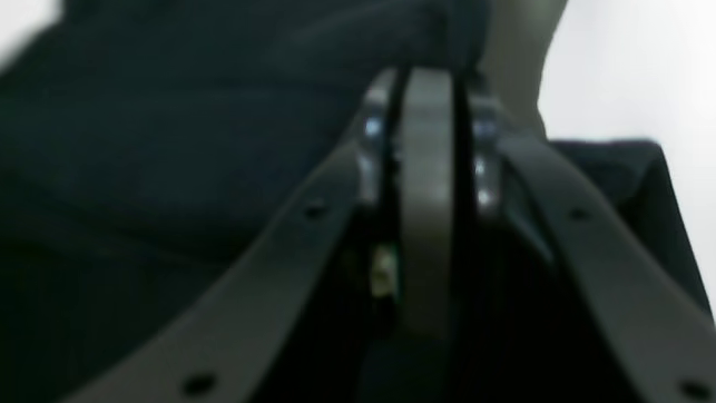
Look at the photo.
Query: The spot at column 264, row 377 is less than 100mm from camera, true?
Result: Yep
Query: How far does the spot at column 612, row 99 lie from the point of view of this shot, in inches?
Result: The spot at column 612, row 99 sits about 6.4in away.
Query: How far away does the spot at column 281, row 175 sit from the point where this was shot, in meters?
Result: 0.166m, roughly.
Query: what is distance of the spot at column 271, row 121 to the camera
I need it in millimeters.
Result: 169mm or so.
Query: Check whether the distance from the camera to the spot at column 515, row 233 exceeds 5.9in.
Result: Nope
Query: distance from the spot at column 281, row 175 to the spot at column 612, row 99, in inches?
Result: Roughly 3.7in in a straight line.
